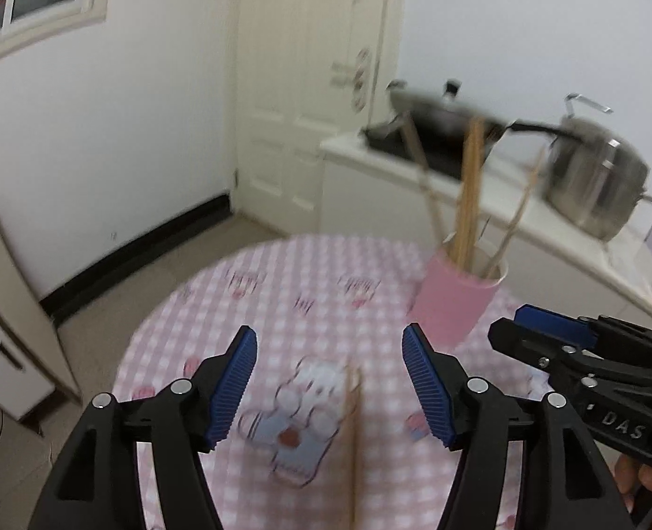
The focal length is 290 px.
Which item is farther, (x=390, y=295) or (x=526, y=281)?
(x=526, y=281)

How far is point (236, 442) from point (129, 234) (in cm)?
149.5

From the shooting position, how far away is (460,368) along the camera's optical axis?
85 mm

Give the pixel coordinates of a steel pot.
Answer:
(595, 178)

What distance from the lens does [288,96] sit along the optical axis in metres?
1.15

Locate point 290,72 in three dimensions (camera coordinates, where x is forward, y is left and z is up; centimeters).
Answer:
(106.8, 15.9, 84.1)

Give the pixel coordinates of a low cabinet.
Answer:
[4, 342]

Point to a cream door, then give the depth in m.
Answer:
(309, 84), 1.055 m

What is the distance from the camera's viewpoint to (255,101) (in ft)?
4.15

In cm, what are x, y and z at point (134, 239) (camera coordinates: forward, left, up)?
(134.0, 105.1, 13.0)

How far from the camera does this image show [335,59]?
92.1cm

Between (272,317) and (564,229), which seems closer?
(272,317)

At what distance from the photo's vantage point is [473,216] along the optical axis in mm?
285

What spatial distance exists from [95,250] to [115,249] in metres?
0.12

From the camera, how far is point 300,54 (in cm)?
98.8

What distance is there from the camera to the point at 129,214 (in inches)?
49.39

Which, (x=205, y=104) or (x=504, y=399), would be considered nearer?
(x=504, y=399)

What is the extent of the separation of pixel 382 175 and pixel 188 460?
0.58 metres

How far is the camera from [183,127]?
1.28 metres

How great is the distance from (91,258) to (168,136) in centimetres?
75.4
